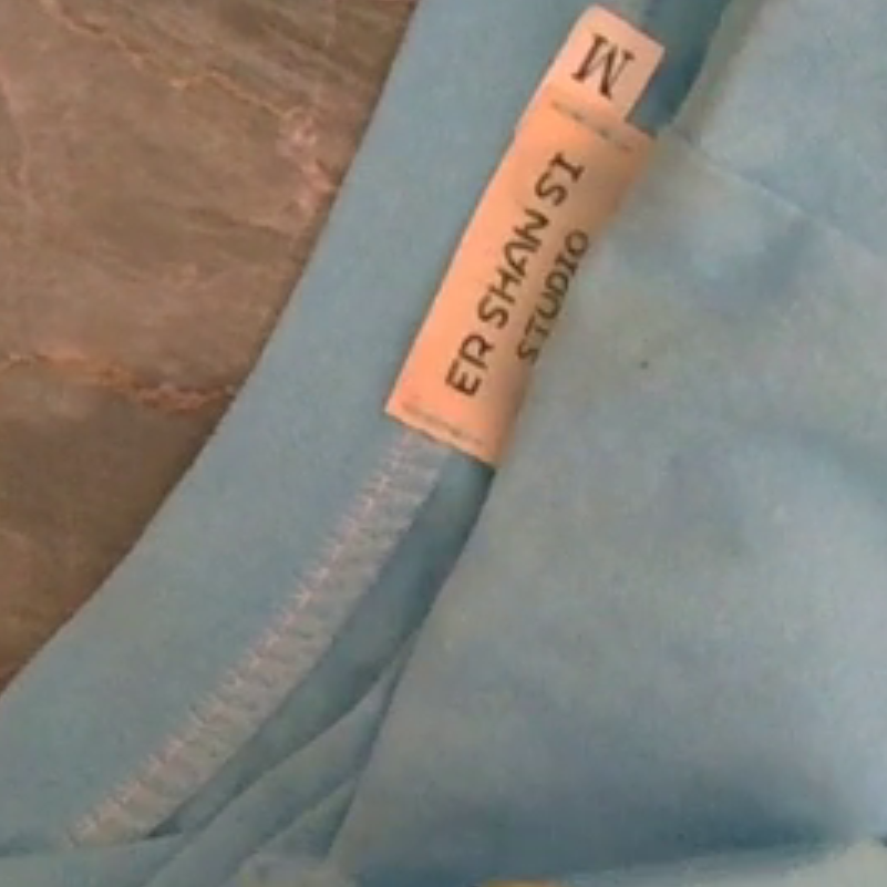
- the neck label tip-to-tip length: 2.0 inches
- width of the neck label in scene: 0.5 inches
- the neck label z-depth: 5.6 inches
